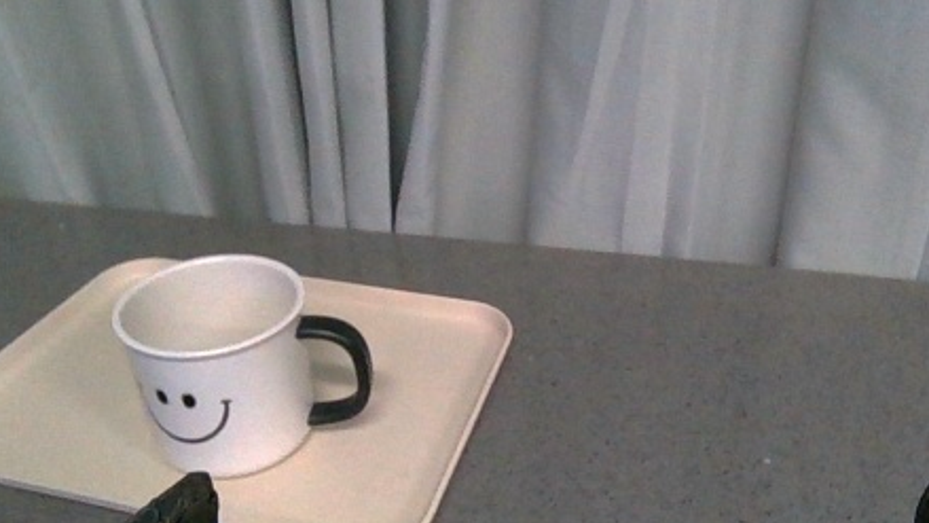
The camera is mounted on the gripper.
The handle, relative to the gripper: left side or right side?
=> left
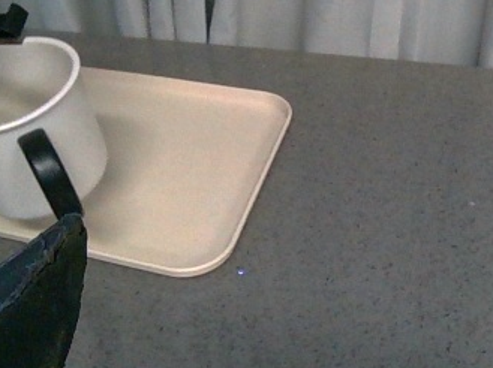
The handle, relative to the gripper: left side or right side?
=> left
